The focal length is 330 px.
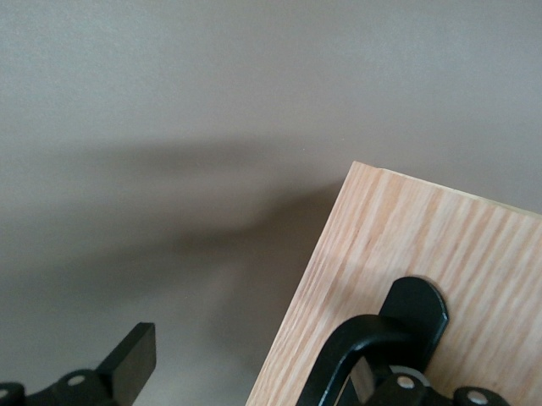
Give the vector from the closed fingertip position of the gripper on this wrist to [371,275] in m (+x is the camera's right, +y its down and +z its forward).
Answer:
(0.062, -0.018, 0.003)

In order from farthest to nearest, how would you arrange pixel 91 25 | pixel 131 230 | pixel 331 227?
1. pixel 131 230
2. pixel 91 25
3. pixel 331 227

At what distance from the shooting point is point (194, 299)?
1.261 feet

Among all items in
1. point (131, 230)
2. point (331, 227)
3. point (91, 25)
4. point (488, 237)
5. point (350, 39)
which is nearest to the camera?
point (488, 237)

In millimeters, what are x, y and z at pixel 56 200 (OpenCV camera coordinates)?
(-199, -6, 299)

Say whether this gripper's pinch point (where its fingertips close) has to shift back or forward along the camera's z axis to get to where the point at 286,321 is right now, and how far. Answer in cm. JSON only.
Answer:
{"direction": "forward", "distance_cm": 4.6}

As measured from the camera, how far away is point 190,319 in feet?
1.280

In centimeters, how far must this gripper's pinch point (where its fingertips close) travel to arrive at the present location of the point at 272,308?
27.9

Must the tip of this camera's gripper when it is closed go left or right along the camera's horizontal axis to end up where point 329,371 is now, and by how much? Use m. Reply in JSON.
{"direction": "right", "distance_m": 0.036}

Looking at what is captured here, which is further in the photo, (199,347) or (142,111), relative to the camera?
(199,347)

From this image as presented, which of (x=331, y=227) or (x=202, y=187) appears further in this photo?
(x=202, y=187)

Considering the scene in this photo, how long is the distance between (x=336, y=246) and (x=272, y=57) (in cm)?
22.4

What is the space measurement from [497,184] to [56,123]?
23.33 inches

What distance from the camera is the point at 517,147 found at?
507 mm

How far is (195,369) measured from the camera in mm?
416

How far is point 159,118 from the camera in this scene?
1.014 ft

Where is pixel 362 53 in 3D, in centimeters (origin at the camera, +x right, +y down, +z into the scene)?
(9.9, -17.1, 36.4)

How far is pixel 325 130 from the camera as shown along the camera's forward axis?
0.376 metres

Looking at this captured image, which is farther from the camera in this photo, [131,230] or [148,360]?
[131,230]

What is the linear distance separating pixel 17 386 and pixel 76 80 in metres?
0.256

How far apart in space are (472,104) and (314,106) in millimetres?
243

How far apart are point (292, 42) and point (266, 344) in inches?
14.74

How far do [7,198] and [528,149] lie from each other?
683mm

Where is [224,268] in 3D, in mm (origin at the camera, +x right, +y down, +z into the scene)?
(-57, 72, 386)

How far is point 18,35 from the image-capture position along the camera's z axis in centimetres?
25.4

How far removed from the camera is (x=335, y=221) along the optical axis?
20.2 centimetres

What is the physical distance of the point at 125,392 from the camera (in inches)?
4.67
